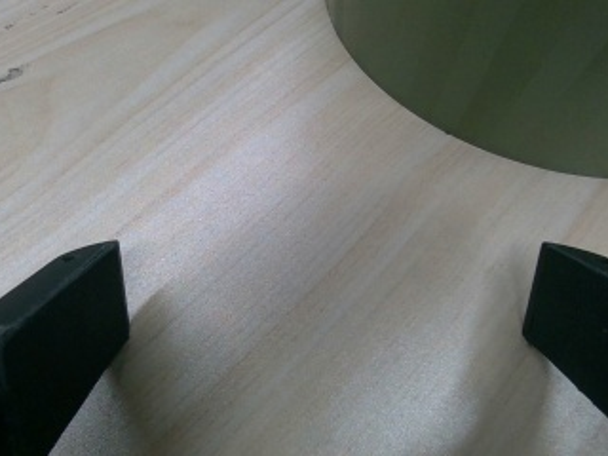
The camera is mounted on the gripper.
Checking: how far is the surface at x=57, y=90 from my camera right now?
Approx. 130 millimetres
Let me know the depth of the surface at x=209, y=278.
Approx. 104 millimetres
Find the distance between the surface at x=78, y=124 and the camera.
Approx. 124 millimetres
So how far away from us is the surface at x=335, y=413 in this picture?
Approx. 92 millimetres
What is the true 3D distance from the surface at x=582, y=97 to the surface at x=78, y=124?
Approx. 138 millimetres
